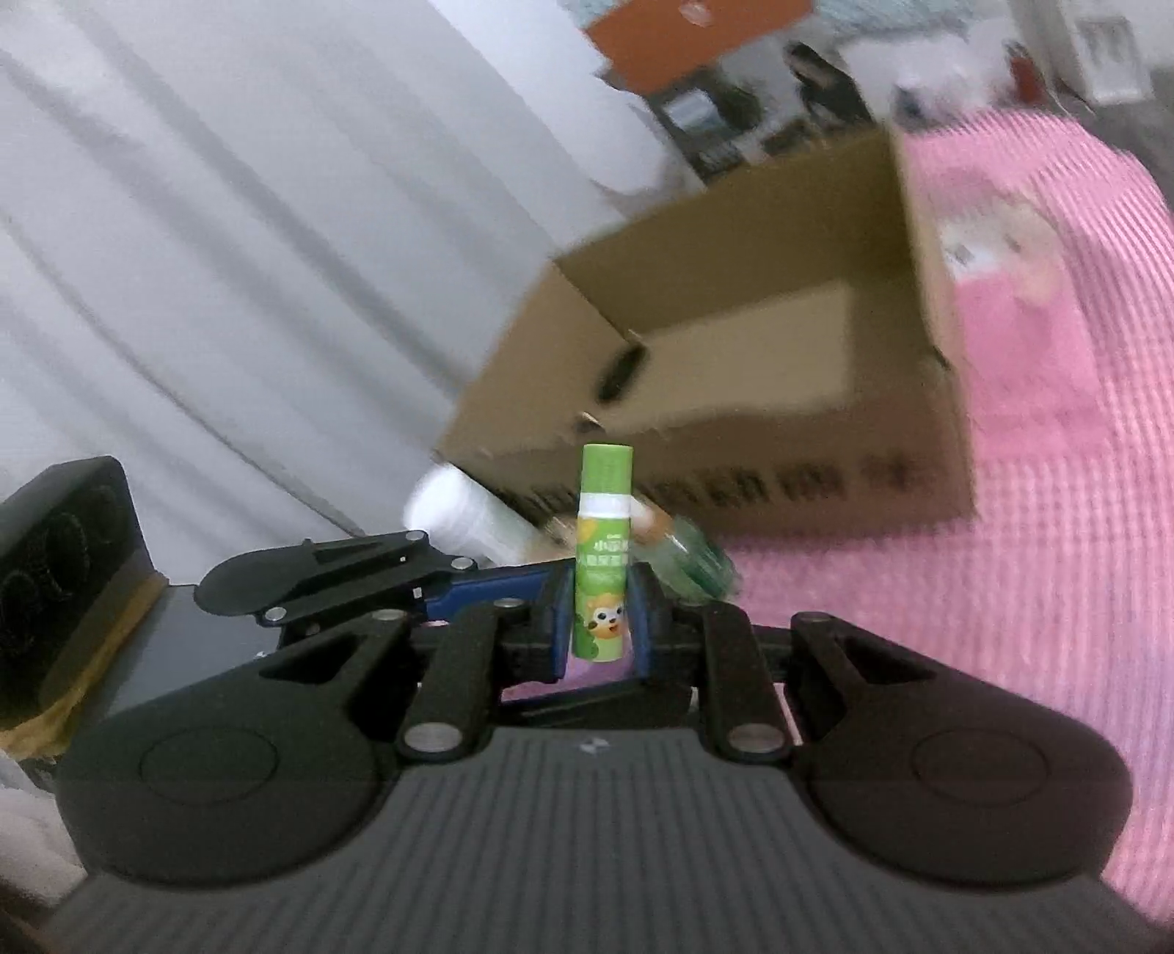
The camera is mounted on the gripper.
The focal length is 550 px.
A grasp on the green stick requires a jaw opening of about 12 mm.
End to end, the green stick spans about 49 mm.
The estimated depth of the box from the camera is 191 mm.
Checking the bottles against the pink cloth, the farther from the camera turns out to be the bottles.
